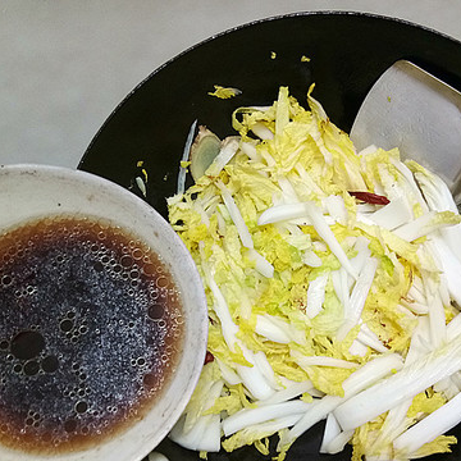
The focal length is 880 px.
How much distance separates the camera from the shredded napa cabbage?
Close to 19.5 in.
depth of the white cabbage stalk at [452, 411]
I'd estimate 19.2 in.
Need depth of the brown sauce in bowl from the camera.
The brown sauce in bowl sits about 16.7 in away.
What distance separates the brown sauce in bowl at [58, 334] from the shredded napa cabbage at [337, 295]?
About 6.1 in, straight-line.
